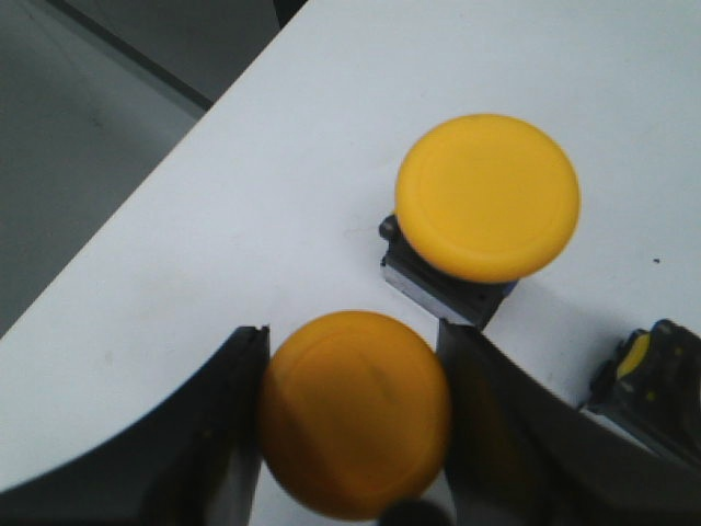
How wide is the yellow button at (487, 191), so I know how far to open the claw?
~3.8 cm.
